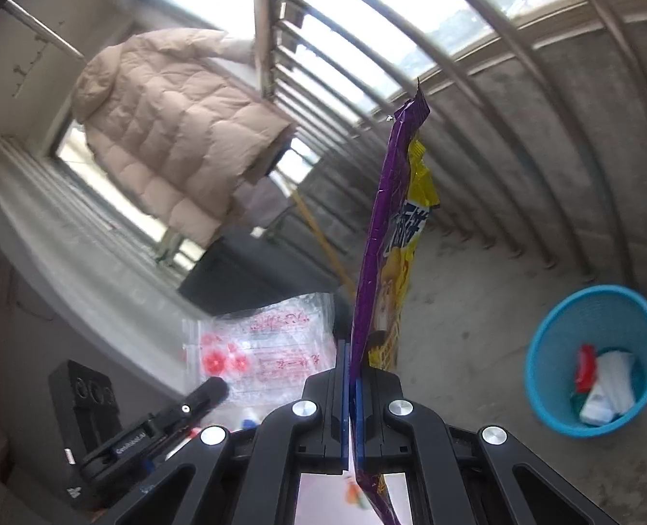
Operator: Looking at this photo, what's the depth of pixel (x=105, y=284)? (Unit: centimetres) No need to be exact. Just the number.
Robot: 94
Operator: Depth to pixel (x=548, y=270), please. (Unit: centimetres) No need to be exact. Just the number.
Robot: 66
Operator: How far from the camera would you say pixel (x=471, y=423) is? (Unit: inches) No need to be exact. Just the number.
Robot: 22
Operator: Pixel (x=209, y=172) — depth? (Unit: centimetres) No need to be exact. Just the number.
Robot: 80
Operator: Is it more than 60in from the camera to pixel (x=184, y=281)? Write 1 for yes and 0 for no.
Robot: 0
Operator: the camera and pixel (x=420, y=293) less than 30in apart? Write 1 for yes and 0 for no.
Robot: 0
